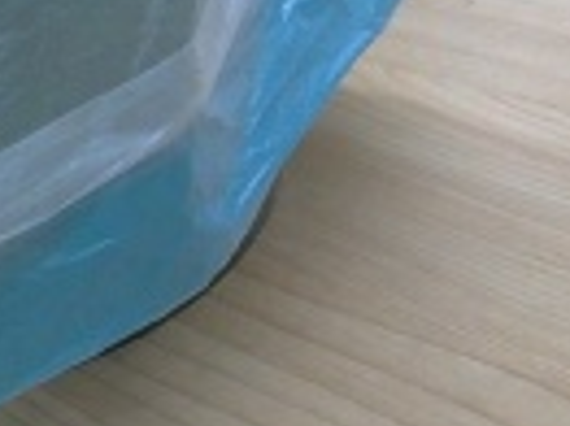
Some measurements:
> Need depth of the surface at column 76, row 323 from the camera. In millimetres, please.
168 millimetres or so.
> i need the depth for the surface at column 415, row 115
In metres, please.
0.289 metres or so.
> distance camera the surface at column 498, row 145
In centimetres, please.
It's about 27.1 centimetres away.
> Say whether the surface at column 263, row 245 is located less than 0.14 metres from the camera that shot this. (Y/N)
N
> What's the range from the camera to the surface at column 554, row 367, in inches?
It's about 8.0 inches away.
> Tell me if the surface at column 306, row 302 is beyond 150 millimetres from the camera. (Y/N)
Y
